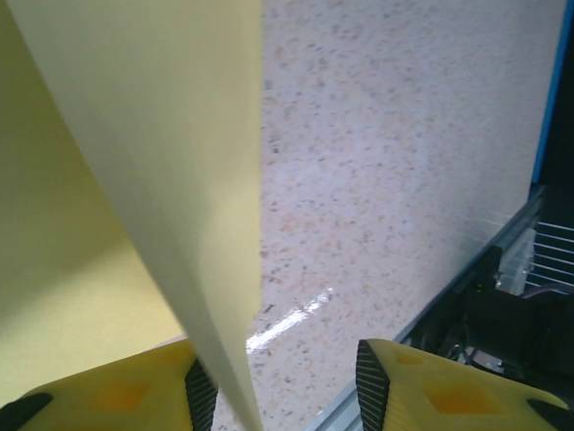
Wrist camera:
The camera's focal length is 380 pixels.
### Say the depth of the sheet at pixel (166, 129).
11.9cm.

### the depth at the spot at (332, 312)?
21.6cm.

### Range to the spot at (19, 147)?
9.2cm.

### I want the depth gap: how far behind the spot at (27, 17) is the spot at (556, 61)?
37.6cm.

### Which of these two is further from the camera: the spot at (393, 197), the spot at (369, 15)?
The spot at (393, 197).

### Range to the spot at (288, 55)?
14.8cm.

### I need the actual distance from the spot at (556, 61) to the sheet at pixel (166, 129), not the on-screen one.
52.9cm.

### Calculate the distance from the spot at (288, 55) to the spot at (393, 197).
12.2cm.

